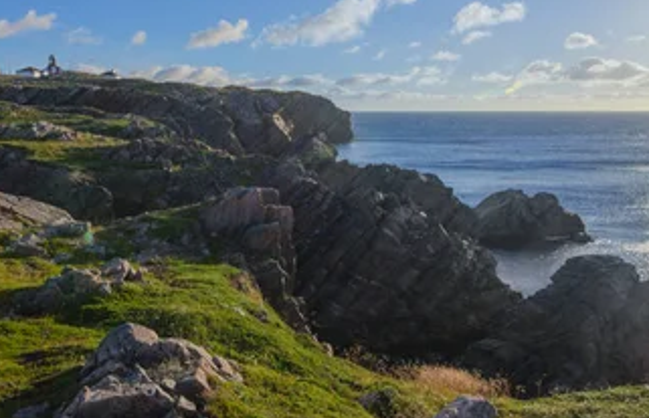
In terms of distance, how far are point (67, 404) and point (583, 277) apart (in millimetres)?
39618

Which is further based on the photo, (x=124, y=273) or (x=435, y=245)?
(x=435, y=245)

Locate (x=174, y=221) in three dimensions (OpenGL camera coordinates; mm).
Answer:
(-9057, -723, -37995)

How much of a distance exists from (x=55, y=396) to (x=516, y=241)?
70.7 meters

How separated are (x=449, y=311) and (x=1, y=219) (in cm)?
2985

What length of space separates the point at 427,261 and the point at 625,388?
23033 millimetres

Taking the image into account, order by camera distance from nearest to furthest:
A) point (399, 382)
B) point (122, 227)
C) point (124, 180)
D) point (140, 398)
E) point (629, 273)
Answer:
point (140, 398)
point (399, 382)
point (122, 227)
point (629, 273)
point (124, 180)

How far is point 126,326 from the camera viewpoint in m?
16.1

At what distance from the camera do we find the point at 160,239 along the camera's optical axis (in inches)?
1398

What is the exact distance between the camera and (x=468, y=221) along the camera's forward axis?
76180 millimetres

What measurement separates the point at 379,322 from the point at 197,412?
30.7 meters

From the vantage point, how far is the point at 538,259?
72206 millimetres

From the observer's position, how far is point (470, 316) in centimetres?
4562

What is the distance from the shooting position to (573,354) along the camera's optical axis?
133 ft

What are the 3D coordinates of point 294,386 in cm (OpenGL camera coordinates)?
(-90, -493, -1821)

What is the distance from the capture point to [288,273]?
3856cm

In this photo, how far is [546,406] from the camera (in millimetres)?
21100

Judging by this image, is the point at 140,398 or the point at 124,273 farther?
the point at 124,273

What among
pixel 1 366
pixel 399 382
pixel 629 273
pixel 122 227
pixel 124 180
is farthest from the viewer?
pixel 124 180

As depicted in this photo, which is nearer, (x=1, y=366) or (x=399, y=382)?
(x=1, y=366)

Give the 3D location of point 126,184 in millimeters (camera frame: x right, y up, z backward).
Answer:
(-17818, 2163, -55990)

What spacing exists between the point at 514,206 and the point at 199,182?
41527 mm

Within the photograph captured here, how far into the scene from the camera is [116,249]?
3340 cm
